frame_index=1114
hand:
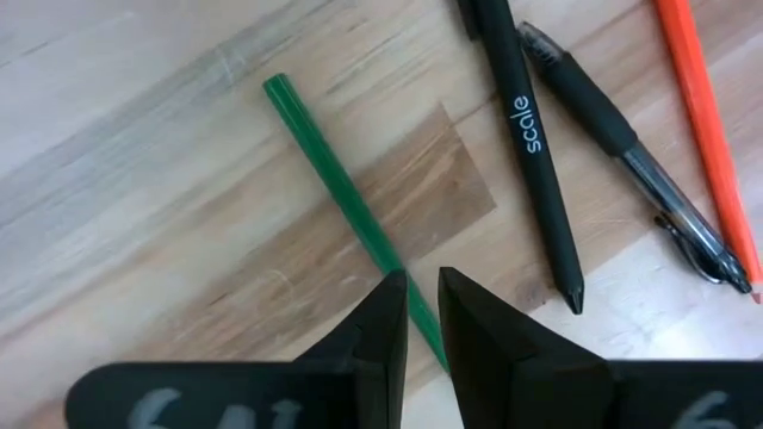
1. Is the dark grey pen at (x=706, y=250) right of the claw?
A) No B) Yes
B)
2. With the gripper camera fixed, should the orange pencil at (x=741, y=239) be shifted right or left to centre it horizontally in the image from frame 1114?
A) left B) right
A)
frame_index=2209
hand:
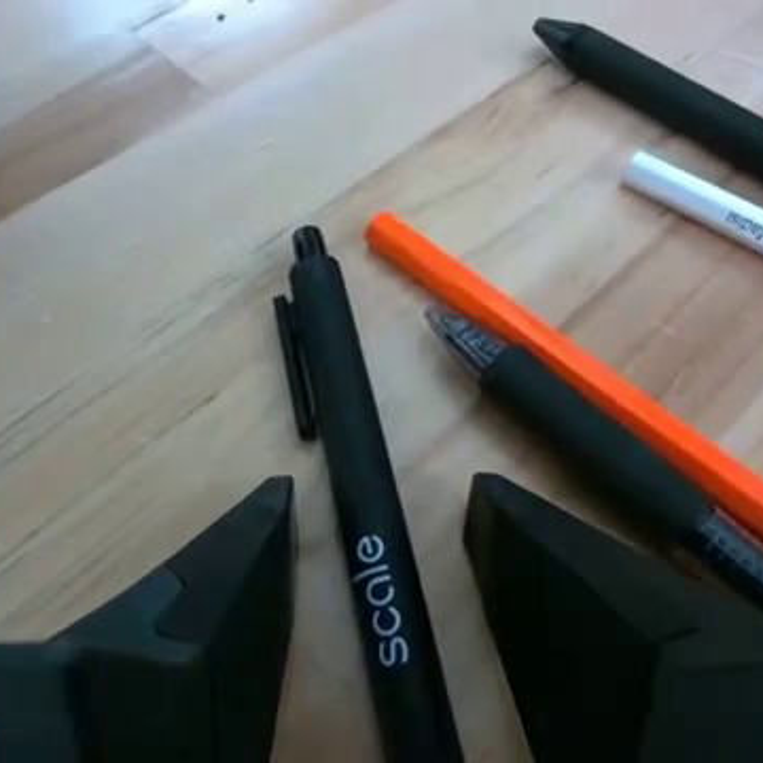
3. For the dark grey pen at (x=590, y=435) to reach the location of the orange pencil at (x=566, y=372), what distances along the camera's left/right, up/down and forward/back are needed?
0.001 m left, then 0.010 m up, then 0.008 m forward
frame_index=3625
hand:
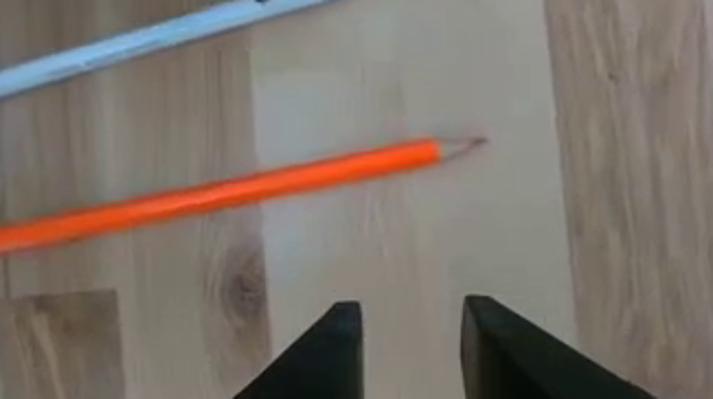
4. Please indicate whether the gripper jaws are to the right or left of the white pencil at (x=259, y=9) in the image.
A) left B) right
B)
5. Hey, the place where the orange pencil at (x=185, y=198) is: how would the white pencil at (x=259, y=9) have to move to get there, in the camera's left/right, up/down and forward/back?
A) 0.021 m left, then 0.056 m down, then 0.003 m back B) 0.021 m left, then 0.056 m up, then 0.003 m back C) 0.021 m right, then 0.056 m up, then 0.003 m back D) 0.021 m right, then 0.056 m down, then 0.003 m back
A)
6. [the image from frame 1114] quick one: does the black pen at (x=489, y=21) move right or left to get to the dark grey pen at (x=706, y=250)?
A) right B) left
A)
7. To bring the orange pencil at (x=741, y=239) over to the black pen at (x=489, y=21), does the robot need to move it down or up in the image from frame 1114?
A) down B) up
B)
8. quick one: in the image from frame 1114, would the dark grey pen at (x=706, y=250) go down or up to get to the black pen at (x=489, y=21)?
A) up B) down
A)
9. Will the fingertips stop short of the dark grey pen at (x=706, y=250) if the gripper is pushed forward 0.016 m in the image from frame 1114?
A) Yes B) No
A)
